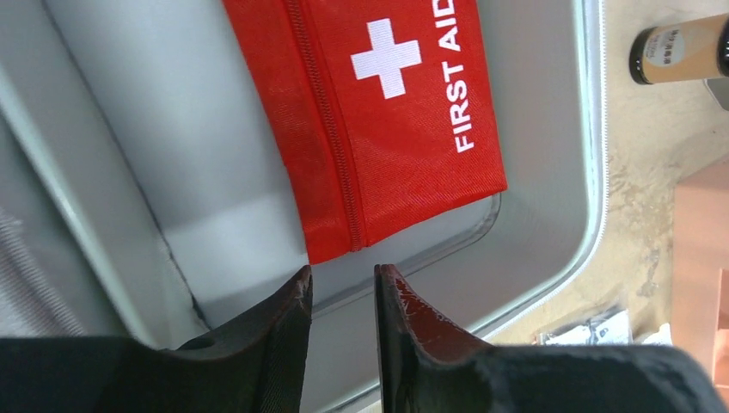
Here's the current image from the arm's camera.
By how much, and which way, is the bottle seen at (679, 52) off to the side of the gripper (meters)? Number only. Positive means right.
+0.238
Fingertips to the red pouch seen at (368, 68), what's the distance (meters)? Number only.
0.102
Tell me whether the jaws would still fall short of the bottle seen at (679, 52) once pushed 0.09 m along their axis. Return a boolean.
True
